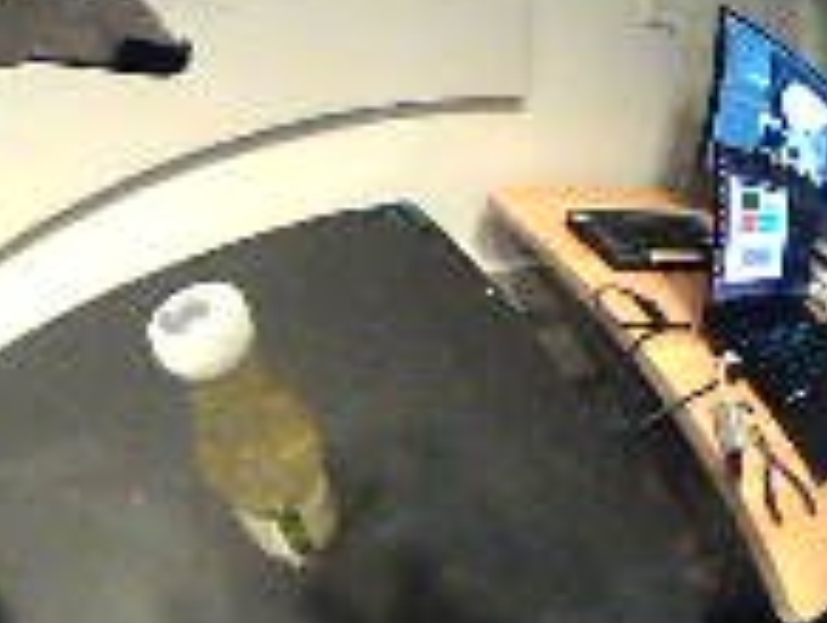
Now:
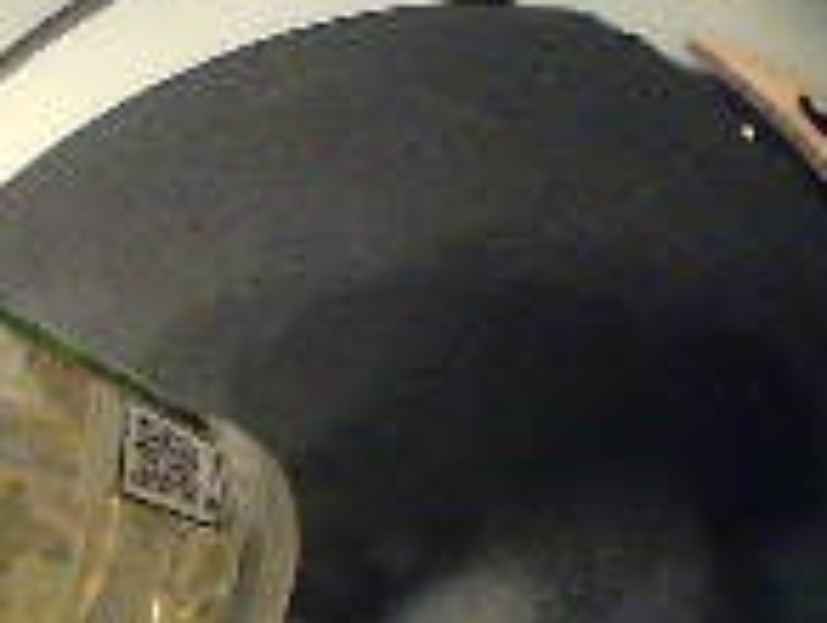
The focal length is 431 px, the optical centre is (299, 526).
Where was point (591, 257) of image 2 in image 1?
[377, 406]
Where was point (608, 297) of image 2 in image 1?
[384, 425]
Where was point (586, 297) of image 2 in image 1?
[373, 427]
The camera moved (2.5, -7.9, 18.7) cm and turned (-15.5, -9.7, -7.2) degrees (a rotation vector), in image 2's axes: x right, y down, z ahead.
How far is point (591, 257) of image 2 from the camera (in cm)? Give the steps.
Match in image 1: (377, 406)
Lens distortion: too large to triangulate
Depth by eye ~ 15.0 cm
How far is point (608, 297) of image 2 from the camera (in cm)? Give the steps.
Match in image 1: (384, 425)
Lens distortion: too large to triangulate
Depth by eye ~ 14.5 cm
